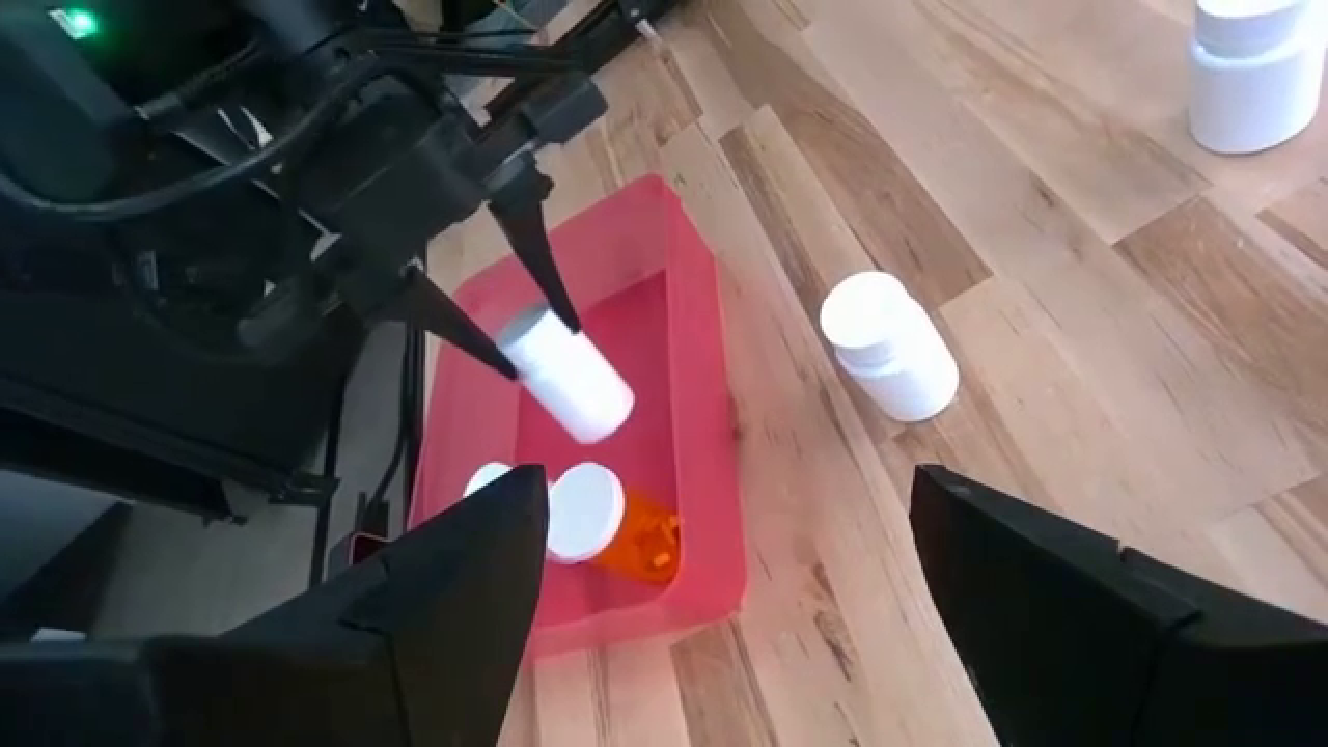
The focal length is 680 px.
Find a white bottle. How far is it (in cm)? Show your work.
Pixel: (878, 328)
Edges: (852, 372), (931, 319)
Size in pixels = sqrt((931 - 852)^2 + (372 - 319)^2) = 95 px
Real size ≈ 3.8 cm
Distance = focal length * real size / size in pixels = 680 * 3.8 / 95 = 27.2 cm
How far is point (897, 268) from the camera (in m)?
0.35
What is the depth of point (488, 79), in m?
0.79
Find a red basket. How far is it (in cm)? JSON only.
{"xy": [633, 258], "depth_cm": 45.1}
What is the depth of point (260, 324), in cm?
27.6
